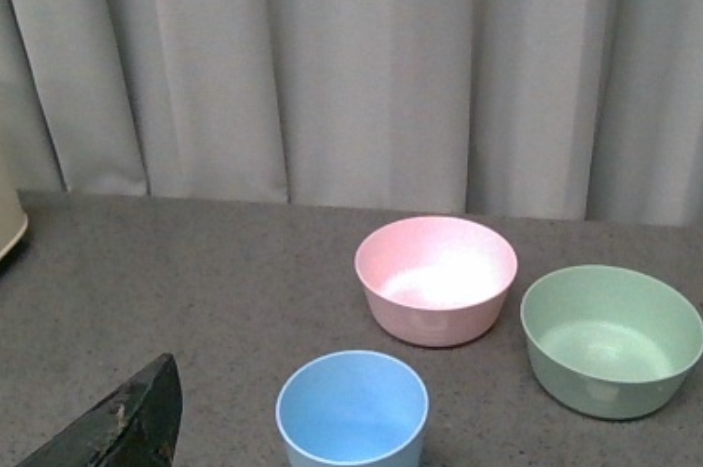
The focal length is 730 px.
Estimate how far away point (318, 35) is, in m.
0.628
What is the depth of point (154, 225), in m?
0.678
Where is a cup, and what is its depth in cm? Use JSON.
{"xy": [353, 411], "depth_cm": 41.1}
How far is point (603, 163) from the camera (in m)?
0.694
